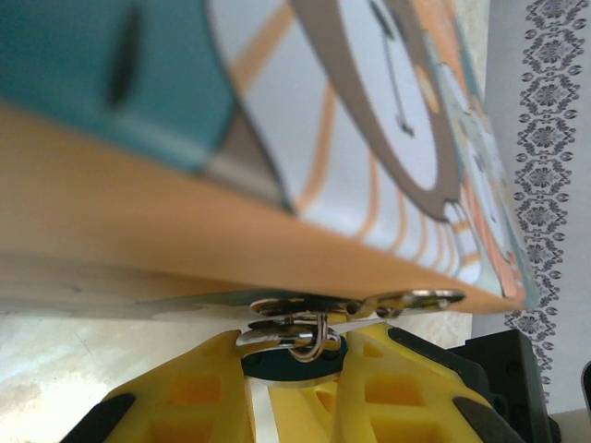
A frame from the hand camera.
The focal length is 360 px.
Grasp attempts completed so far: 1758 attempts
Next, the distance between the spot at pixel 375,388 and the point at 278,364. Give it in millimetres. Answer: It comes to 20 mm.
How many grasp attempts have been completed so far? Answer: 1758 attempts
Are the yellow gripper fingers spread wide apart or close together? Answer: They are close together.
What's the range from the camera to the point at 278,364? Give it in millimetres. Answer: Roughly 77 mm.
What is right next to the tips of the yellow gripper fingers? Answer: Small shiny metal hardware is next to the fingertips.
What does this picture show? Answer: A close-up of yellow gripper fingers at some small shiny metal hardware beside a box-like object with a colourful cartoon-style print, with a pale surface and a dark ornamental pattern behind.
